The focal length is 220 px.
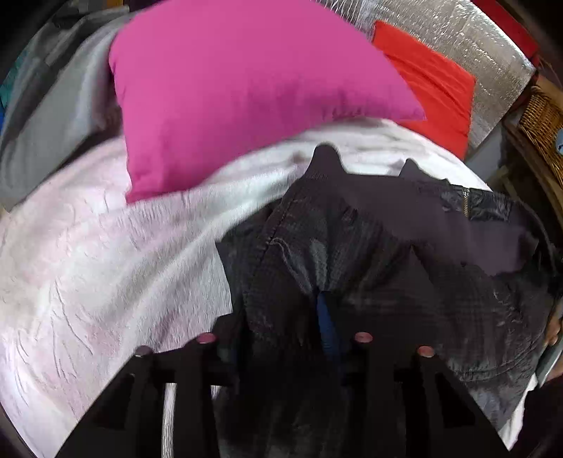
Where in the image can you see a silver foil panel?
[475,42]

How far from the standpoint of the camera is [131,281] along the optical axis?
13.9 centimetres

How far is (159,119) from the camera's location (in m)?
0.139

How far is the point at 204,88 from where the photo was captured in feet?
0.451

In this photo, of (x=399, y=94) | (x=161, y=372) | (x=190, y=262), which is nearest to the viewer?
(x=161, y=372)

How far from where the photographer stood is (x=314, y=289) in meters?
0.122

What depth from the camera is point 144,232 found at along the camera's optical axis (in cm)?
15.9

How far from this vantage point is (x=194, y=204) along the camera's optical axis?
0.578ft

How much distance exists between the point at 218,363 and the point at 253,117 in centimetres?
17.7

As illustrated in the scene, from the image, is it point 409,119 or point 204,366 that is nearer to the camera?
point 204,366

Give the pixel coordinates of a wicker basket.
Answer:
(542, 123)

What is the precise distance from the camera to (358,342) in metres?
0.071

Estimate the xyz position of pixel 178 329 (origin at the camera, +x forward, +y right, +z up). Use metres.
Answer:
(0.133, -0.074, -0.063)

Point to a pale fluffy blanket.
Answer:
(88, 264)

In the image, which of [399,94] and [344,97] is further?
[399,94]

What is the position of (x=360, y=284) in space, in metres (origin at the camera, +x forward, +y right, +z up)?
(0.131, 0.051, -0.027)

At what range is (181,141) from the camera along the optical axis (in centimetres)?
15.2

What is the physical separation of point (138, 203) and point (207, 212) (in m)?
0.071

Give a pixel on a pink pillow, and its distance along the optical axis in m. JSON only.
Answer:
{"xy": [239, 88], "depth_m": 0.144}

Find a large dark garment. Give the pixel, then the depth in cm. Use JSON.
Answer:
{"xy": [387, 268], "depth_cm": 13.9}

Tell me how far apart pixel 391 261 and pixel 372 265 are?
1.8cm

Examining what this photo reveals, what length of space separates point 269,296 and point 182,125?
148 mm

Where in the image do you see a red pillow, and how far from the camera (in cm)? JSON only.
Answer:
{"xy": [433, 85], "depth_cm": 38.1}
